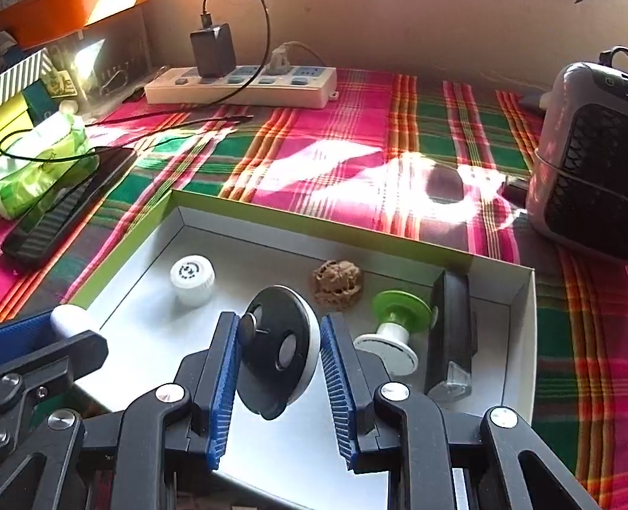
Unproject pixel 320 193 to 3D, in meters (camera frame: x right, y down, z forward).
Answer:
(0.005, -0.046, 0.277)

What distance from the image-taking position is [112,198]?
292 millimetres

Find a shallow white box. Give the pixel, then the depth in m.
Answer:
(523, 308), 0.174 m

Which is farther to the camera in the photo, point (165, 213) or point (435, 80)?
point (435, 80)

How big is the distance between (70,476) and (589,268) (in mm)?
301

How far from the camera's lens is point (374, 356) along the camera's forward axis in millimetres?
98

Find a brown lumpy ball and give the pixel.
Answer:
[337, 282]

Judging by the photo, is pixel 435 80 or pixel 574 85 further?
pixel 435 80

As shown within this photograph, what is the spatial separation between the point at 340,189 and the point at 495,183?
13.7cm

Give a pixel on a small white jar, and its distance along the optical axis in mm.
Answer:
[192,277], 204 mm

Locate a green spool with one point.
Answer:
(398, 308)

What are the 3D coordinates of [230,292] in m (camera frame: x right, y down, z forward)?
(-0.050, 0.023, 0.218)

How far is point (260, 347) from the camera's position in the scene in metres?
0.11

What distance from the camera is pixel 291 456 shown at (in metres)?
0.15

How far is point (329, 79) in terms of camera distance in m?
0.39

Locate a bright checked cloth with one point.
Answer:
(339,143)

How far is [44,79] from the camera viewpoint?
0.44 metres

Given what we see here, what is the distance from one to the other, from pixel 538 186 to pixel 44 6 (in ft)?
1.98

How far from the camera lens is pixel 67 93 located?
17.47 inches

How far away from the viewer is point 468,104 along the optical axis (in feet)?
1.27

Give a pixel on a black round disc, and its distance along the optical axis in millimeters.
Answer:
(279, 356), 104 millimeters

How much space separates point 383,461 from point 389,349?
95mm

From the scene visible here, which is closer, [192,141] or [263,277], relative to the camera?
[263,277]
